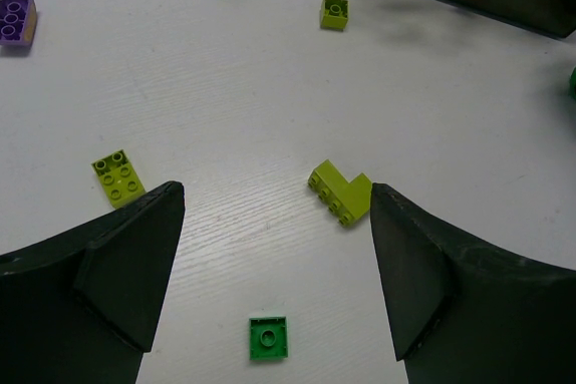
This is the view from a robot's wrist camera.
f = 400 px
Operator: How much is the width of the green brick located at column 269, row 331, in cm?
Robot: 3.1 cm.
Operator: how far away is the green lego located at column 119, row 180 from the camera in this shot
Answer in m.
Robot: 0.365 m.
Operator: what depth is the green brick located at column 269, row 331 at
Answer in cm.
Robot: 33.6 cm.
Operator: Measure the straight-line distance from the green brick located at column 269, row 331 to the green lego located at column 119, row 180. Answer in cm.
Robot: 19.1 cm.
